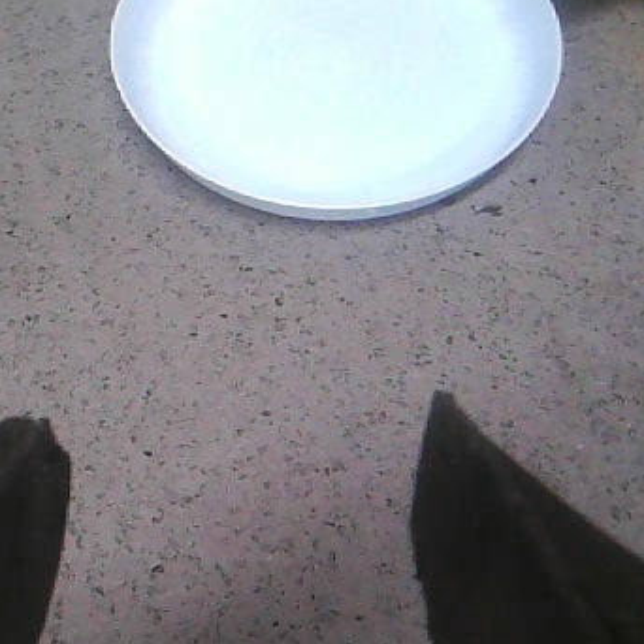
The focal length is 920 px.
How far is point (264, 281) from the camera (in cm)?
33.9
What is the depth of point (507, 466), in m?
0.102
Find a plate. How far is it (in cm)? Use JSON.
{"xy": [338, 53], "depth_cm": 39.6}
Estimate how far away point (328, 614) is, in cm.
27.5
